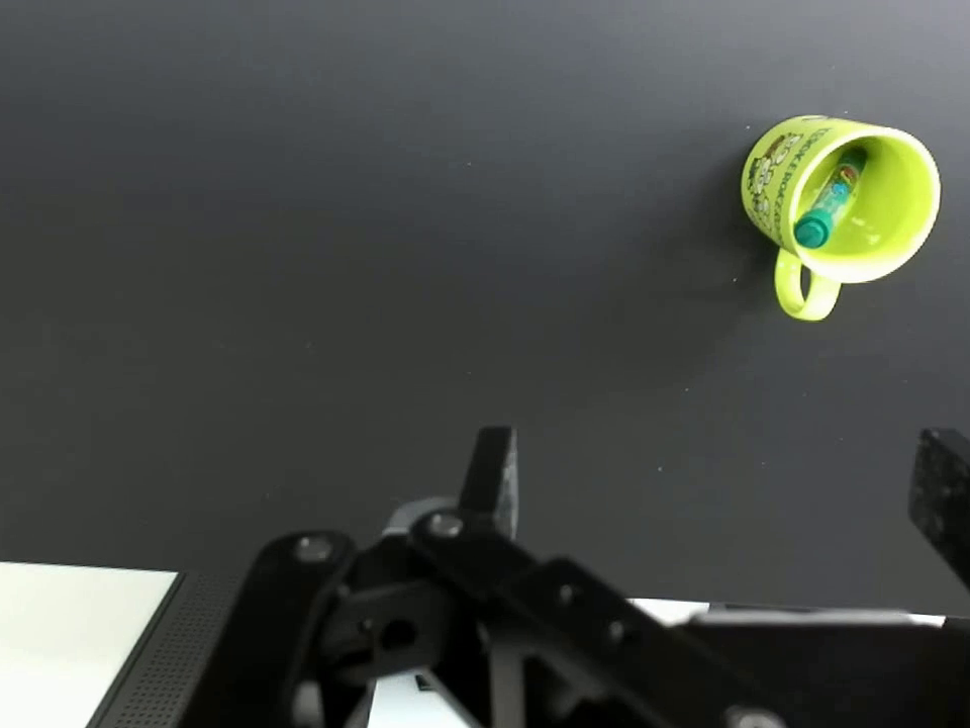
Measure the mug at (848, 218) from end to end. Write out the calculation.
True span ≈ 11.3 cm
Edges: (784, 121), (885, 274)
Span in the image = √((885 − 784)² + (274 − 121)²) = 183 px
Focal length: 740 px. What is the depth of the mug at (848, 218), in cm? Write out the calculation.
Depth = focal length × true span ÷ span in the image = 740 × 11.3 ÷ 183 = 45.7 cm
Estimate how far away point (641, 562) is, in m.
0.613
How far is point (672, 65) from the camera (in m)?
0.461
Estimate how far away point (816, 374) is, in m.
0.560
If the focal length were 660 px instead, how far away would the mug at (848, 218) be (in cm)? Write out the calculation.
Depth = focal length × true span ÷ span in the image = 660 × 11.3 ÷ 183 = 40.8 cm
